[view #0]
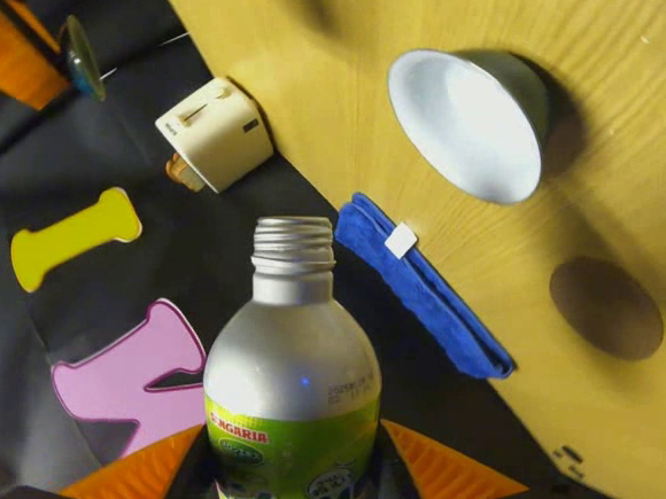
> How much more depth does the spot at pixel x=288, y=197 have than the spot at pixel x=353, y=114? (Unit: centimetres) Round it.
Around 34 centimeters
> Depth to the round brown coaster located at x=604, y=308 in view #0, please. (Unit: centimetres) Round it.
Around 19 centimeters
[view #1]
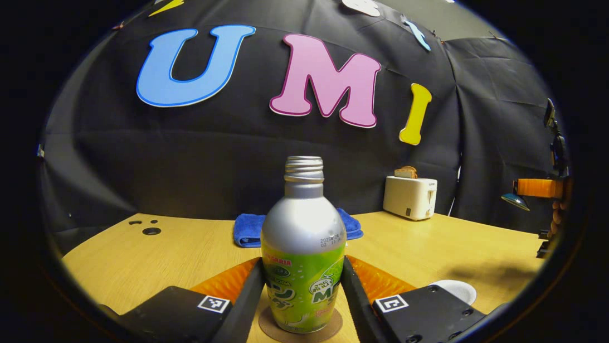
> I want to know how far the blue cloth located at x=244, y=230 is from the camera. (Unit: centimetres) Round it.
Around 35 centimeters
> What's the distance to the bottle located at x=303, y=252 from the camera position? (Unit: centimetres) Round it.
Around 8 centimeters
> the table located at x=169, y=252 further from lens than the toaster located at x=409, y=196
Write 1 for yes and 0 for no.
0
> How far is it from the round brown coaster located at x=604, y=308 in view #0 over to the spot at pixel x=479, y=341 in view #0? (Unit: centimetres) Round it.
Around 23 centimeters
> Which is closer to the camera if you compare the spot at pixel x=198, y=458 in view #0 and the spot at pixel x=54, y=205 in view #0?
The spot at pixel x=198, y=458 in view #0
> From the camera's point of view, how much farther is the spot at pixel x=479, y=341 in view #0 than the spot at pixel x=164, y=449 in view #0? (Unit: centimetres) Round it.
Around 31 centimeters
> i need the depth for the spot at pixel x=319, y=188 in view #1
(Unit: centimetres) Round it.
Around 11 centimeters
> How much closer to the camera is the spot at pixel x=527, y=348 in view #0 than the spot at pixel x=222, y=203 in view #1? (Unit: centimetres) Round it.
10 centimeters
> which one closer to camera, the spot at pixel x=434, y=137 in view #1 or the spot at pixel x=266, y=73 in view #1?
The spot at pixel x=266, y=73 in view #1
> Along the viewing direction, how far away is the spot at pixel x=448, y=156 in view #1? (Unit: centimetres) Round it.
Around 70 centimeters
